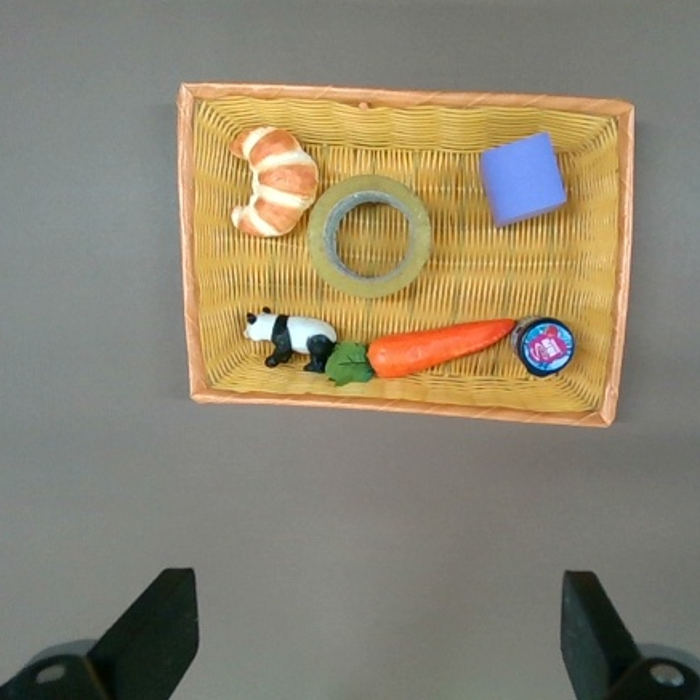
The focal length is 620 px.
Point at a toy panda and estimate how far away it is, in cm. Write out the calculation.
Location: (293, 333)
Opposite edges: (246, 332), (332, 351)
Size in pixels = √((332 − 246)² + (351 − 332)²) = 88 px
Physical size ≈ 8.6 cm
Depth = focal length × physical size / size in pixels = 620 × 8.6 / 88 = 60.6 cm
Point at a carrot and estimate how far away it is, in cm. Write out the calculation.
Location: (410, 351)
Opposite edges: (369, 360), (502, 338)
Size in pixels = √((502 − 369)² + (360 − 338)²) = 135 px
Physical size ≈ 12.9 cm
Depth = focal length × physical size / size in pixels = 620 × 12.9 / 135 = 59.2 cm
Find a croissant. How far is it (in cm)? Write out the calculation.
Location: (282, 167)
Opposite edges: (273, 127), (275, 235)
Size in pixels = √((275 − 273)² + (235 − 127)²) = 108 px
Physical size ≈ 9.7 cm
Depth = focal length × physical size / size in pixels = 620 × 9.7 / 108 = 55.7 cm
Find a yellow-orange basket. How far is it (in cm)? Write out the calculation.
Location: (561, 263)
Opposite edges: (183, 244), (628, 263)
Size in pixels = √((628 − 183)² + (263 − 244)²) = 445 px
Physical size ≈ 40.0 cm
Depth = focal length × physical size / size in pixels = 620 × 40.0 / 445 = 55.7 cm
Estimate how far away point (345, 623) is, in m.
0.680
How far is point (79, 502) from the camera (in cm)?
67.2
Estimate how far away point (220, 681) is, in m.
0.699
